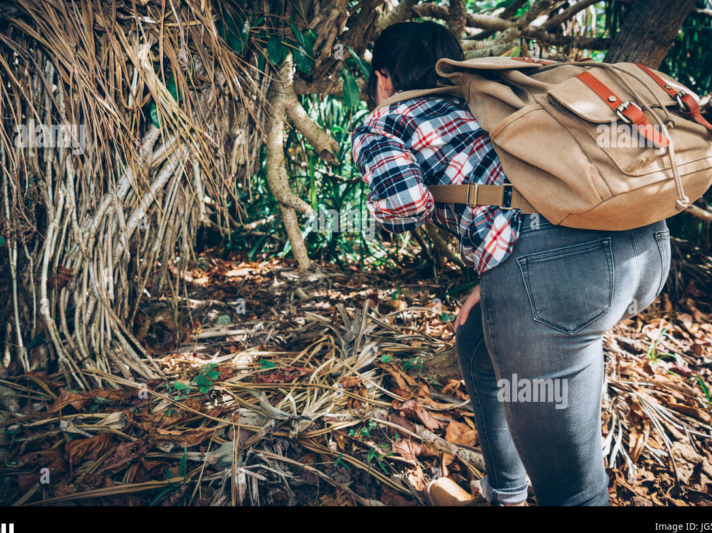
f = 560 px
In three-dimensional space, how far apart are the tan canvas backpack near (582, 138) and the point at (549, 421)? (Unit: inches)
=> 17.6 in
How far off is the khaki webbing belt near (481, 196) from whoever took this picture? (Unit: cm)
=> 91.2 cm
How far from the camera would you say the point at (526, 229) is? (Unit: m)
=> 0.890 m
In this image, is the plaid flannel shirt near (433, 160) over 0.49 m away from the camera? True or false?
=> true
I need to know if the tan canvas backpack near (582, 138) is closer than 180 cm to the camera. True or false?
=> true
